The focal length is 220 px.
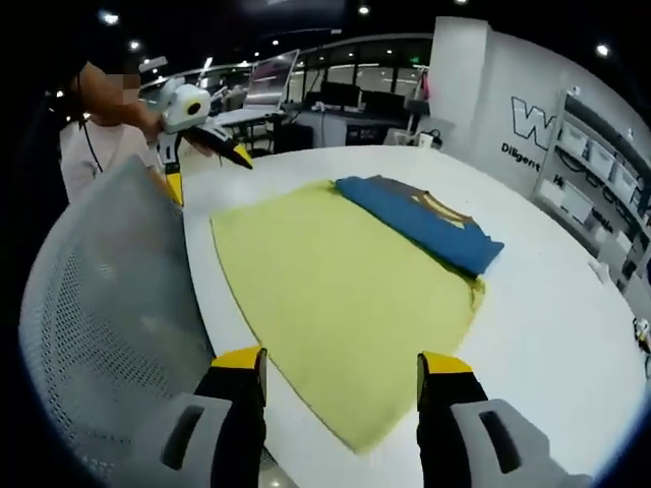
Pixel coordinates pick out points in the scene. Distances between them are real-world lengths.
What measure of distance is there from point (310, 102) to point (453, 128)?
5.876ft

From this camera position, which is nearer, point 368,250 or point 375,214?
point 368,250

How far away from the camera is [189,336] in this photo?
163 mm

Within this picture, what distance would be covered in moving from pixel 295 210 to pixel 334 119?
84.17 inches

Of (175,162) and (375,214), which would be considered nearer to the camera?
(175,162)

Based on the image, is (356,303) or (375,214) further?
(375,214)

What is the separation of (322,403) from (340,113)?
8.819ft

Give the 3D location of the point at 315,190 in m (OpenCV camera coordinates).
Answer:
(-0.042, -0.123, 0.403)

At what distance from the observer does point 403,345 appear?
184mm

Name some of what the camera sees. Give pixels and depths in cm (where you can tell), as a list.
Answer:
- folded blue garment (426, 219): 36.3 cm
- white table (548, 336)
- yellow template cloth (347, 275): 24.6 cm

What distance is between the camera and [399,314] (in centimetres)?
21.0

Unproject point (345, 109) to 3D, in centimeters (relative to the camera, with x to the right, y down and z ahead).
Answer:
(10.9, -202.5, 251.8)

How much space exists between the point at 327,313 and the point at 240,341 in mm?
88

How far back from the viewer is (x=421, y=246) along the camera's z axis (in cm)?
30.3

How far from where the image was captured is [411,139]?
213.6 cm

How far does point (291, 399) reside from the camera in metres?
0.138

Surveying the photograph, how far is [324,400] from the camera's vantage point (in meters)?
0.141

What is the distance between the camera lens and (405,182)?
50.6cm
